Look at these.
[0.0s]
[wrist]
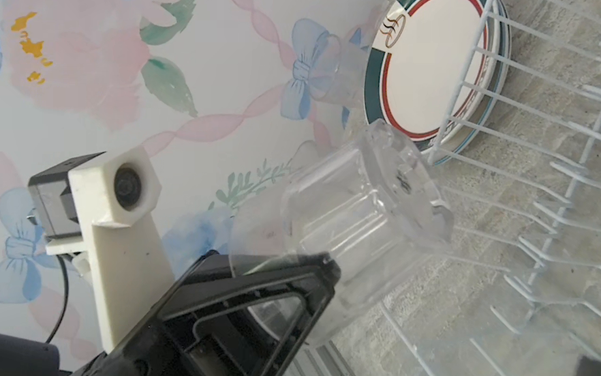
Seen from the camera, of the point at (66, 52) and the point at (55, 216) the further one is the point at (66, 52).
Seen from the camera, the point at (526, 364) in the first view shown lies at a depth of 37.5 cm.
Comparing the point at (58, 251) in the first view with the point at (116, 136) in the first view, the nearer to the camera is the point at (58, 251) in the first view.
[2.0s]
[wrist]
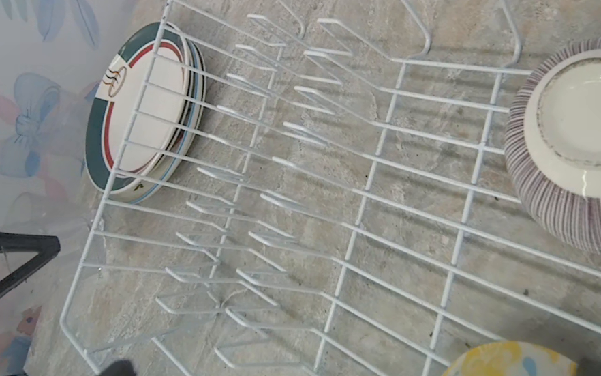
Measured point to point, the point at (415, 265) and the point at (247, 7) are 35.5 cm apart.
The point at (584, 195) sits 20.5 cm from the camera.
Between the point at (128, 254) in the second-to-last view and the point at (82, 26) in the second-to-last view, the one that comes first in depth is the point at (128, 254) in the second-to-last view.
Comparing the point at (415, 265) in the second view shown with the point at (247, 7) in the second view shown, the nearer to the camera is the point at (415, 265) in the second view shown.
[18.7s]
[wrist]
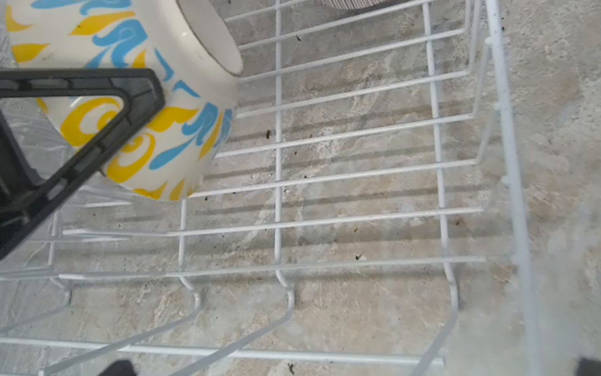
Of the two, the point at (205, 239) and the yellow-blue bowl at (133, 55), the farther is the point at (205, 239).
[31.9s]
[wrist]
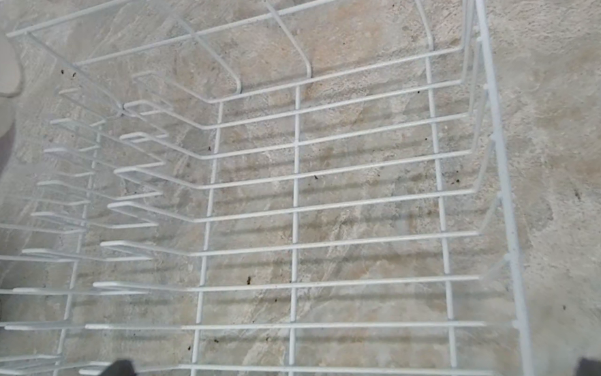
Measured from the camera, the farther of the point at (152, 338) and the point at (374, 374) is the point at (152, 338).
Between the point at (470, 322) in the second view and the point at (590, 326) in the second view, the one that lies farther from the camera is the point at (470, 322) in the second view.
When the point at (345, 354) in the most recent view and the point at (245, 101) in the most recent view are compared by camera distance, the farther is the point at (245, 101) in the most recent view.
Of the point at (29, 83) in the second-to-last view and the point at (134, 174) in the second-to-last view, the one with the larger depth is the point at (134, 174) in the second-to-last view.
